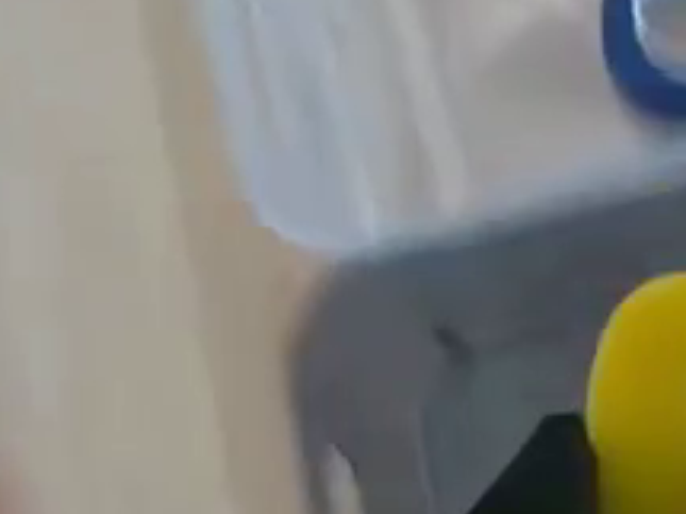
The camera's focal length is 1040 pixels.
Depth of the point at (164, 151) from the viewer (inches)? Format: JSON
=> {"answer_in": 14.4}
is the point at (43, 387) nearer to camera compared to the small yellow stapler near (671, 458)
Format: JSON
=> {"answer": false}
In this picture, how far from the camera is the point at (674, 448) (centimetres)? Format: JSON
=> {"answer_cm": 9.6}
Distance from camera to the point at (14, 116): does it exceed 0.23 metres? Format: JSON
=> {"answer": true}
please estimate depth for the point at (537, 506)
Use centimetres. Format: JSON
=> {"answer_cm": 8.0}
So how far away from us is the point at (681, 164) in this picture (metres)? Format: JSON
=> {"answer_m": 0.238}
